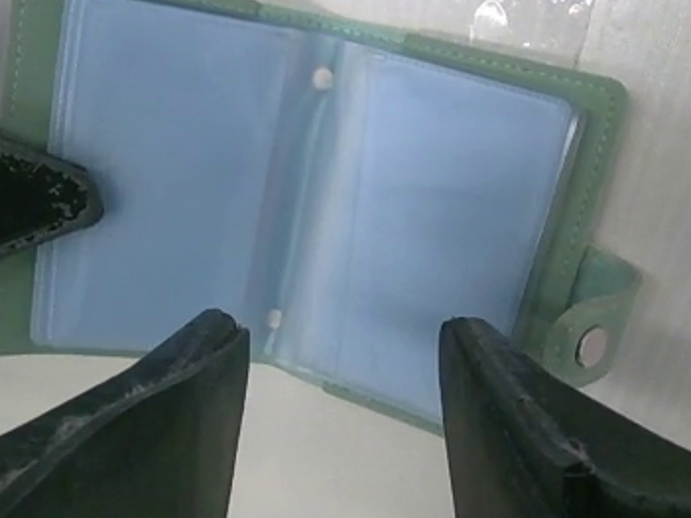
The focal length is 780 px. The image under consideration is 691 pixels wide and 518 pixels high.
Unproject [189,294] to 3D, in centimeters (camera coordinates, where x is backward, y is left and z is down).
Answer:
(-21.6, 4.3, 1.0)

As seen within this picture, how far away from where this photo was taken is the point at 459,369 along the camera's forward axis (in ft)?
0.406

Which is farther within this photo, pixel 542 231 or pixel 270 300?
pixel 270 300

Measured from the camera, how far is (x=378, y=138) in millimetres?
212

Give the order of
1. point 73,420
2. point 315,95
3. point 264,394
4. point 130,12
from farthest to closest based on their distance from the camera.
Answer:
point 264,394 > point 315,95 > point 130,12 > point 73,420

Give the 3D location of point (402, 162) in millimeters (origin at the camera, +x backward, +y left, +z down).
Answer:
(-212, -16, -26)

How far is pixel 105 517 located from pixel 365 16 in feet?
0.538

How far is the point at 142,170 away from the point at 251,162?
0.029 metres

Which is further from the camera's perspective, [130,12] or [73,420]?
[130,12]

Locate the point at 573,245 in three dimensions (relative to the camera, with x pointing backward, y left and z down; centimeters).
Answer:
(-20.2, -6.0, -0.4)

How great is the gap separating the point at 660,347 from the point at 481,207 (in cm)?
5.9

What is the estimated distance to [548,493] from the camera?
0.071 meters

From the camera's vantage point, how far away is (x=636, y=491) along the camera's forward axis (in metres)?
0.064

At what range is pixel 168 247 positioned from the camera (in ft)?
0.687

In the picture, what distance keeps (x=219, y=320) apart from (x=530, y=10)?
11.5 centimetres

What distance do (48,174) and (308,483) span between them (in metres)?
0.123

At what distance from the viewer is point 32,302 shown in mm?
204

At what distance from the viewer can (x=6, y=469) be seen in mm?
74

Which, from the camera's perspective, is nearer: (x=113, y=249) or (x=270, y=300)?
(x=113, y=249)

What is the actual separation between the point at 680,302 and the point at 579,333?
0.089 ft

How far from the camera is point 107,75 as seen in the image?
19.0 cm

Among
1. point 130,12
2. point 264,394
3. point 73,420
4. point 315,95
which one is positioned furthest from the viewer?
point 264,394

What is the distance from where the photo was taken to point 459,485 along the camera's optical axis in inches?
4.93
